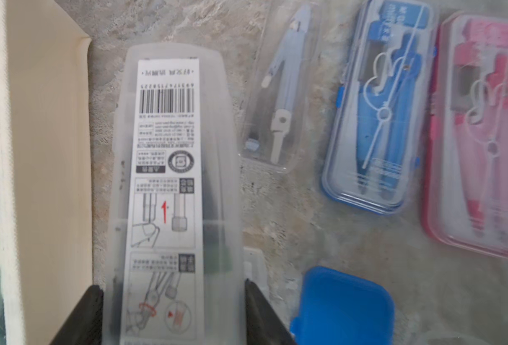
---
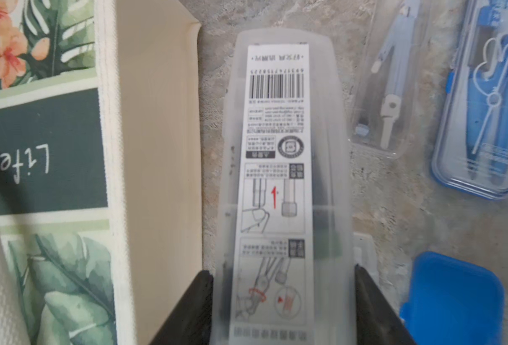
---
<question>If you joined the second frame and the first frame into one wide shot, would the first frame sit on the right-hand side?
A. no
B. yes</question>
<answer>B</answer>
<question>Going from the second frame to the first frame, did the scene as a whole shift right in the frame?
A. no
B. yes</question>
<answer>A</answer>
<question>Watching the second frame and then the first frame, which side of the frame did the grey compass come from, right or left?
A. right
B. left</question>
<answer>A</answer>
